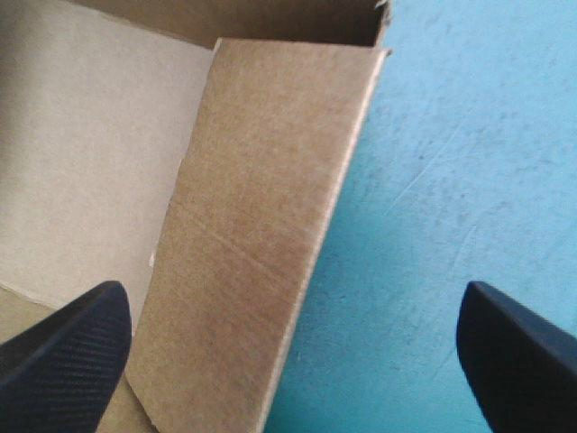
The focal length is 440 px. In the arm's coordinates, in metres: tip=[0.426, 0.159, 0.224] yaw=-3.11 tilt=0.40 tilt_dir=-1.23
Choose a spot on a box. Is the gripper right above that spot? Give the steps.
Box: pixel (291, 76)
Where the gripper would land: (300, 294)
Offset right in the picture ≈ -0.007 m
Offset up in the picture ≈ 0.077 m
Picture right, in the arm's axes = (cos(yaw), sin(yaw)) = (cos(-3.11), sin(-3.11)) = (-1.000, -0.032)
Picture up, in the arm's axes = (-sin(yaw), cos(yaw)) = (0.032, -1.000)
Move = offset right × picture right + offset up × picture up = -0.007 × (-1.000, -0.032) + 0.077 × (0.032, -1.000) = (0.009, -0.077) m
New position = tip + move = (0.426, 0.159) + (0.009, -0.077) = (0.435, 0.082) m
Distance to move = √(0.009² + (-0.077)²) = 0.078 m
Lined up (within 0.02 m)? 0.078 ≥ 0.02, so no
